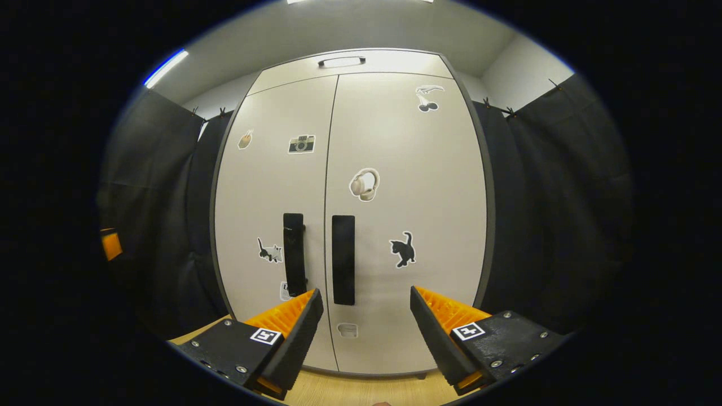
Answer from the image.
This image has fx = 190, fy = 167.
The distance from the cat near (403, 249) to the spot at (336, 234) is 10.0 centimetres.
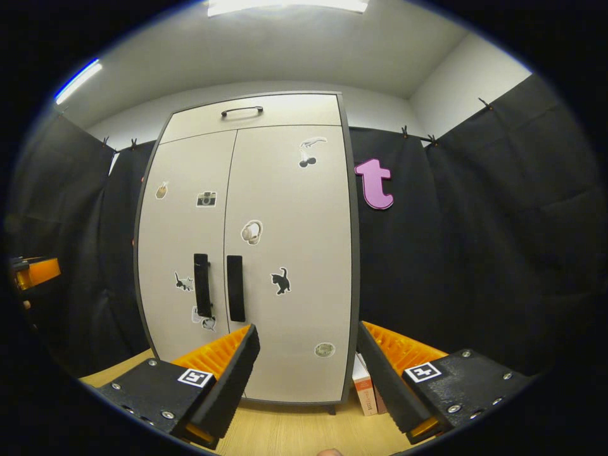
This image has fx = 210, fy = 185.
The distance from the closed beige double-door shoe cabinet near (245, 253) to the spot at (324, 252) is 15.8 centimetres.
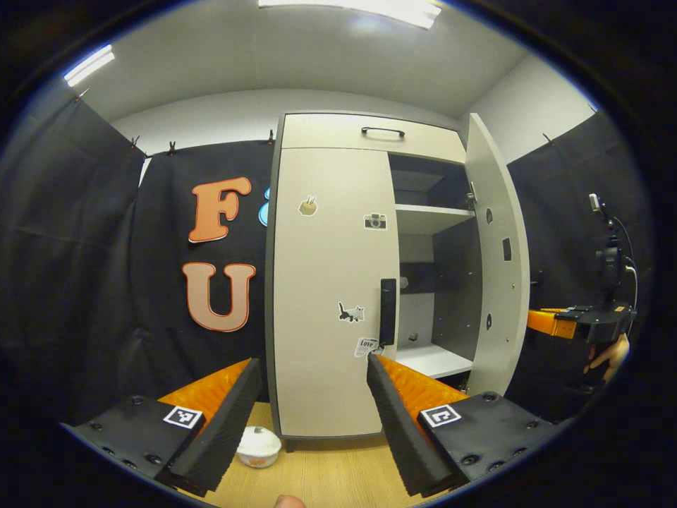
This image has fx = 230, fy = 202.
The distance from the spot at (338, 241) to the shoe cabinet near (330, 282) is 9.5 centimetres.
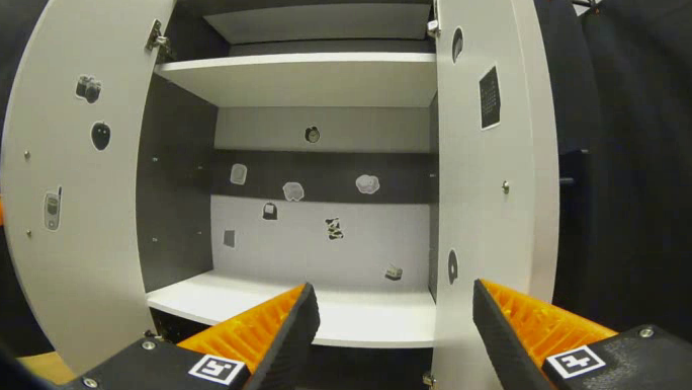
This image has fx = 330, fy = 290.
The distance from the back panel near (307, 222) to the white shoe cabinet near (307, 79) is 31.8 centimetres.
